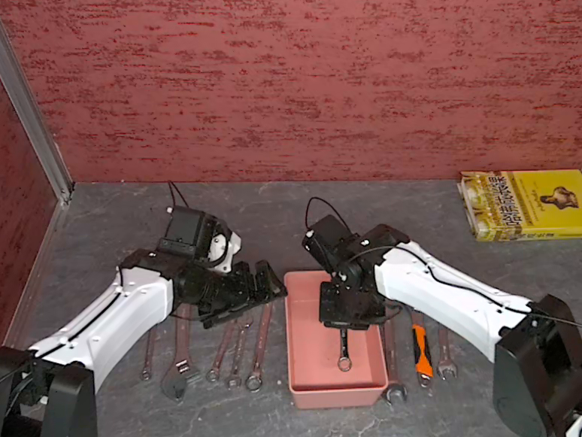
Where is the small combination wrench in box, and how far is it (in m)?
(147, 374), 0.943 m
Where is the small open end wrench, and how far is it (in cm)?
(234, 380), 93.5 cm
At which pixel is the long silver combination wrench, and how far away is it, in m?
(395, 387), 0.928 m
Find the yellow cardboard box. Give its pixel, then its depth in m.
(556, 203), 1.167 m
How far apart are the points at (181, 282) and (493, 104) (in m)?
0.768
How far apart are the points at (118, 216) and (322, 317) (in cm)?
58.2
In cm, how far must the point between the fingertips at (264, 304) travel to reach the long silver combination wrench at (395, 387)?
26.7
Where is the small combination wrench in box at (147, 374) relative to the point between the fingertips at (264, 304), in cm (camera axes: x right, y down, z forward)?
-20.7, 12.8, 5.2
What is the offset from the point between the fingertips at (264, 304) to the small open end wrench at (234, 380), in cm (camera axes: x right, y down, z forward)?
-5.5, 13.5, 4.3
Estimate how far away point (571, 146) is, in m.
1.191
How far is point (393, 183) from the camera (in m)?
1.247
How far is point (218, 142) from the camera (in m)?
1.181
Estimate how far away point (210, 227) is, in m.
0.758
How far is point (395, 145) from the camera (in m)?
1.188
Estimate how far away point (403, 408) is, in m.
0.912
